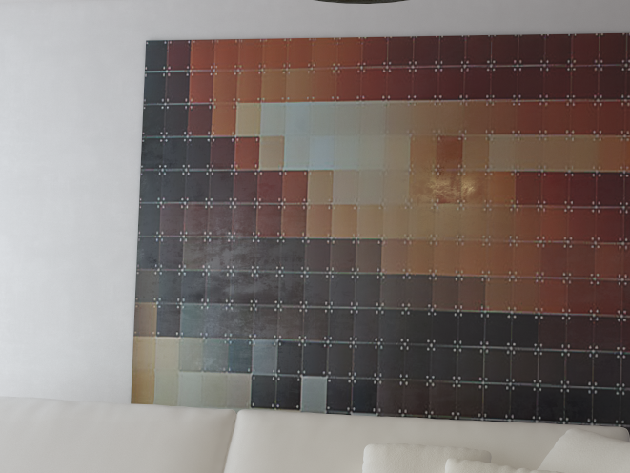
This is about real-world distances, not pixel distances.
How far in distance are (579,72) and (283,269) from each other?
145 cm

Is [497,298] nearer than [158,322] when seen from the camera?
Yes

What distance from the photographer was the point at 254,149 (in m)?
3.64

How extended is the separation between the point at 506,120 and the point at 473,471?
5.27ft

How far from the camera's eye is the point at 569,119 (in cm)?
336

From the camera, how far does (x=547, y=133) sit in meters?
3.38

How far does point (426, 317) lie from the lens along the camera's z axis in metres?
3.43

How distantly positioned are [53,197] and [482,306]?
194 centimetres

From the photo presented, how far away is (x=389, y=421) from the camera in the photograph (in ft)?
9.09

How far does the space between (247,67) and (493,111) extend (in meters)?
1.07

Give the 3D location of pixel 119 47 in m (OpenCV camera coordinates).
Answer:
(-0.86, -0.83, 3.83)

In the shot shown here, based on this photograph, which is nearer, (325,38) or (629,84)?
(629,84)

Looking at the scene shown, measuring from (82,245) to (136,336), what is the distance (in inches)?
18.7

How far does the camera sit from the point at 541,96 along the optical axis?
11.1 ft

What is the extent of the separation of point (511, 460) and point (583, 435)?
0.78ft

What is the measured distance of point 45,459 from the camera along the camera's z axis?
2855 mm

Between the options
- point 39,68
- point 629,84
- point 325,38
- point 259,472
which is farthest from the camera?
point 39,68

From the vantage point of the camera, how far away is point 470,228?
11.2ft

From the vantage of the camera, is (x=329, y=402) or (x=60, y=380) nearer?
(x=329, y=402)

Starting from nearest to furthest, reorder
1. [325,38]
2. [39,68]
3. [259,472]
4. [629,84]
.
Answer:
[259,472] < [629,84] < [325,38] < [39,68]

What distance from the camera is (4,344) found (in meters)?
3.84

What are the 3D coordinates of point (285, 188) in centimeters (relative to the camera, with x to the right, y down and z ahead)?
(-12, -20, 360)

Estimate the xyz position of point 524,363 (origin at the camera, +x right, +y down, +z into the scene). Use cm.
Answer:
(84, 51, 332)
